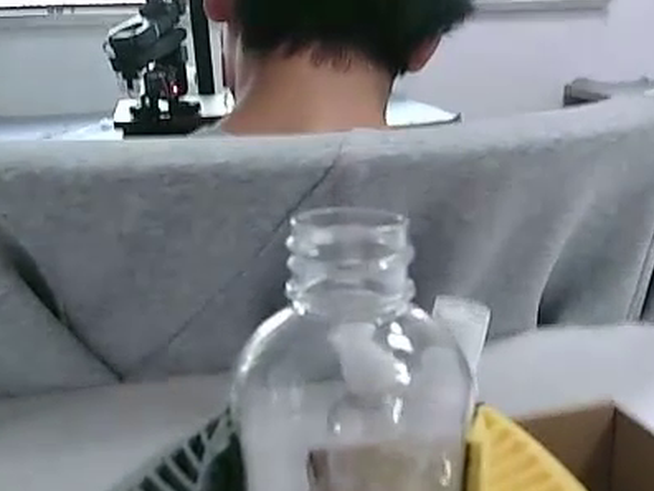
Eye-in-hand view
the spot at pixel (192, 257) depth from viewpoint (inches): 15.1
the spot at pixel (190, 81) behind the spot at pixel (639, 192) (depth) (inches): 29.3
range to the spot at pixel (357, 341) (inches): 4.4
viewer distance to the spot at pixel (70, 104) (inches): 78.0
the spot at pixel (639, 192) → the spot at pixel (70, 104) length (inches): 70.6
